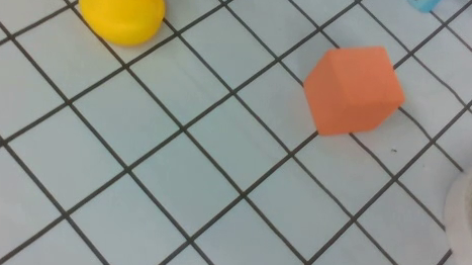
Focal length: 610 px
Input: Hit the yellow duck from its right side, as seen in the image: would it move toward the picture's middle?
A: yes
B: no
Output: B
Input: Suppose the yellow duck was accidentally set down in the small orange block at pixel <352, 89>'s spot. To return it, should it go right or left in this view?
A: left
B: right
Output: A
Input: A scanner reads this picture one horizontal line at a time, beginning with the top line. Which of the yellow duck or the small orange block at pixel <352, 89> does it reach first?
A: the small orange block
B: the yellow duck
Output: B
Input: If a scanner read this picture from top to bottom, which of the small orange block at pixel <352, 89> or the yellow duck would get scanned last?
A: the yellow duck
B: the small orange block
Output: B
